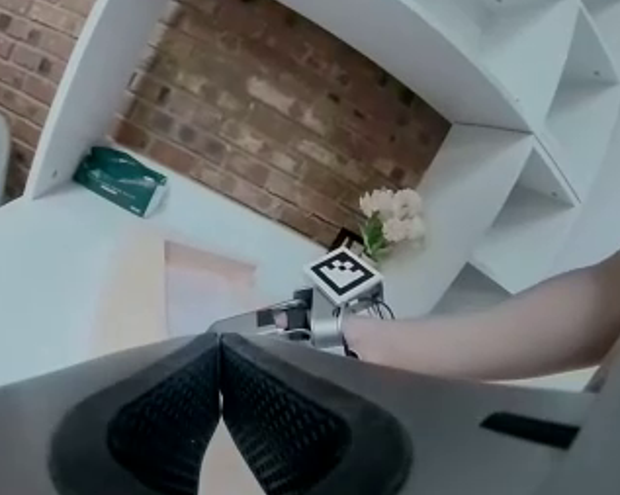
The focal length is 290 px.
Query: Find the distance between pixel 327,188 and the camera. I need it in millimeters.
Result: 754 mm
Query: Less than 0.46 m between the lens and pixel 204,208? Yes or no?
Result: no
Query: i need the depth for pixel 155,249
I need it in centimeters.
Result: 32.3 cm
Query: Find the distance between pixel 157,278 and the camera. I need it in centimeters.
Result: 28.4 cm
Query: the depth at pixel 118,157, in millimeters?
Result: 451 mm
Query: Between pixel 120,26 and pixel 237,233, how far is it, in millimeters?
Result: 475 mm
